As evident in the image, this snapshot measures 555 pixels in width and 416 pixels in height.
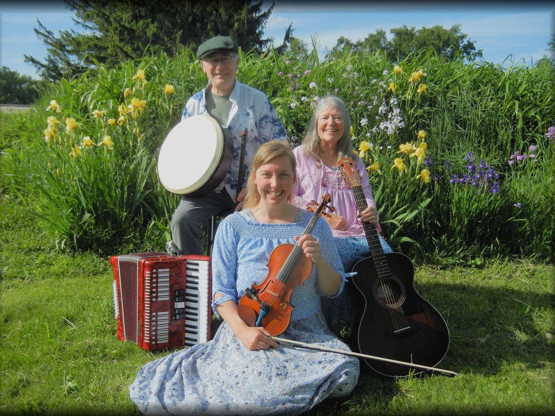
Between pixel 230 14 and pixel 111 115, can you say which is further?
pixel 230 14

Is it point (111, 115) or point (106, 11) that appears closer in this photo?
point (111, 115)

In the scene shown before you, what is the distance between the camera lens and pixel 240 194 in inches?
135

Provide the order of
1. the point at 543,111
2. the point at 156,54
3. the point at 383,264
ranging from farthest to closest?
1. the point at 156,54
2. the point at 543,111
3. the point at 383,264

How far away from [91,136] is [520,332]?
15.5ft

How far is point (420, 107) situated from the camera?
5541 mm

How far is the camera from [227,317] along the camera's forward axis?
2368mm

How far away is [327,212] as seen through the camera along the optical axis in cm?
328

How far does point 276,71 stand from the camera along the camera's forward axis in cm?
584

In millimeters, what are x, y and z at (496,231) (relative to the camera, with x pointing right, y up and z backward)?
(2276, -249, -4801)

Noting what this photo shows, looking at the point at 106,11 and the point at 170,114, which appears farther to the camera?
the point at 106,11

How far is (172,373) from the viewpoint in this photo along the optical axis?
7.88 ft

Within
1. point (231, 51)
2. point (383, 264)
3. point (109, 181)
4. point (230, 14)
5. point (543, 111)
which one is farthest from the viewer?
point (230, 14)

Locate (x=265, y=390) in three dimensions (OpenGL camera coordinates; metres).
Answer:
(-0.06, -0.85, -2.15)

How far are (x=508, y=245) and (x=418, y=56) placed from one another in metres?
2.76

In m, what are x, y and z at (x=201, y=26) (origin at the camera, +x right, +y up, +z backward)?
(-3.17, 7.62, -19.33)

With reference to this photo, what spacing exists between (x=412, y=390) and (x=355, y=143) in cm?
315

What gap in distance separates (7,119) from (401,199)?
720 cm

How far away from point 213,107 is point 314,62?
2.70 meters

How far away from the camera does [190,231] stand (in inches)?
135

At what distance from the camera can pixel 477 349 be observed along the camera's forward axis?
298 centimetres

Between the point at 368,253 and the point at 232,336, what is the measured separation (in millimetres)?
1083

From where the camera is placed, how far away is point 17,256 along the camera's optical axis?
15.6ft
